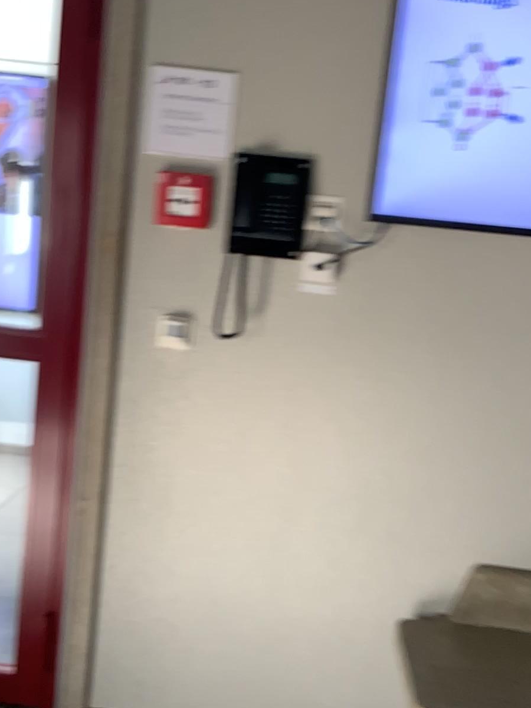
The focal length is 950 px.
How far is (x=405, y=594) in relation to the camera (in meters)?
2.56

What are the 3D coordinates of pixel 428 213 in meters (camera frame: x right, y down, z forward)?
(0.40, -0.34, 2.37)

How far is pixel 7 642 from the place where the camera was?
3028mm

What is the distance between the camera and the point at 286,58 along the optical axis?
240 centimetres

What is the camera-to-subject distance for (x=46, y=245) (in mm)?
2564

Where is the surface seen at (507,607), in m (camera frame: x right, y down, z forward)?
(0.64, 0.67, 2.48)

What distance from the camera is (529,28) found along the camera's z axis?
2305mm

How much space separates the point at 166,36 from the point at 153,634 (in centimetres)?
158

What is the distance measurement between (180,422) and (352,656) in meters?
0.80

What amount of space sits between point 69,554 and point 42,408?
1.33ft

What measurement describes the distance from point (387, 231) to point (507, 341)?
0.42 meters

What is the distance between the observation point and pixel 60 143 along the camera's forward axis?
251 cm

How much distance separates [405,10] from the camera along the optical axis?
2.31m

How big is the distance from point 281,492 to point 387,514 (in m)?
0.29

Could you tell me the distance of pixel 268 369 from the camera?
250 cm

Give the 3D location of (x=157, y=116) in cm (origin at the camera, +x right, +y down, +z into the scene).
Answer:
(-27, -60, 243)

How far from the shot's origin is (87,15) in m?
2.44

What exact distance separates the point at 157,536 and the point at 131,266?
2.40ft
